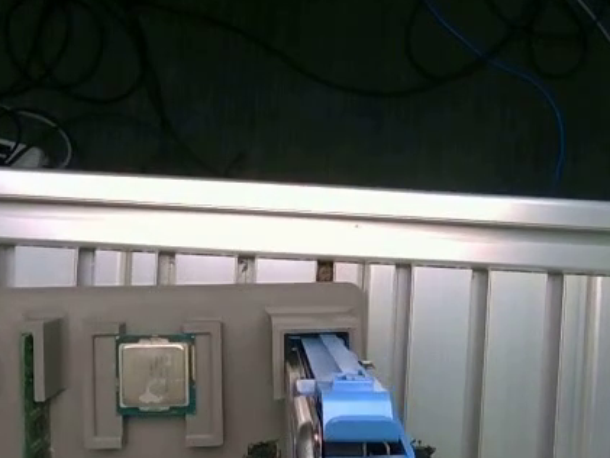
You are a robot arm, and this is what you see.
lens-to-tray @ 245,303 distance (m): 0.280
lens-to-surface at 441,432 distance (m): 0.290
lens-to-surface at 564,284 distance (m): 0.298
